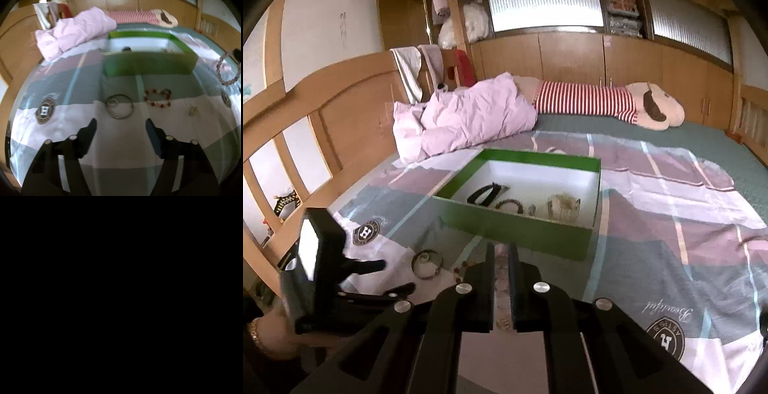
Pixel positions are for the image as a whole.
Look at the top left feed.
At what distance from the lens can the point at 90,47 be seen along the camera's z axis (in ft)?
1.29

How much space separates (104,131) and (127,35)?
35.5cm

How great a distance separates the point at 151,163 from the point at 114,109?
0.417ft

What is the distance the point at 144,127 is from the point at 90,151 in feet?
0.36

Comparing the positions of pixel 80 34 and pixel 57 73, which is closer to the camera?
pixel 57 73

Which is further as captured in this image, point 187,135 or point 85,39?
point 85,39

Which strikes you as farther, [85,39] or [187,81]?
[85,39]

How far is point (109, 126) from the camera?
16.6cm

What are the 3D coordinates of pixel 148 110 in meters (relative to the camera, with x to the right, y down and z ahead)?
(0.057, 0.029, 0.181)

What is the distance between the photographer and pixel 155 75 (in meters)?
0.24

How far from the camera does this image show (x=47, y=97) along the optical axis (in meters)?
0.22

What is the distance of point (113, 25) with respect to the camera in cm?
50.9

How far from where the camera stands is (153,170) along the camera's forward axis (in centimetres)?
11.1

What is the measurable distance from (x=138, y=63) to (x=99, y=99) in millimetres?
126

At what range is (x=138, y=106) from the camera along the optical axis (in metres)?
0.19

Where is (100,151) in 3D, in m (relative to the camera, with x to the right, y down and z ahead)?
(-0.035, 0.097, 0.138)

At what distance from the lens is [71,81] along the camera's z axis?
25.2 centimetres
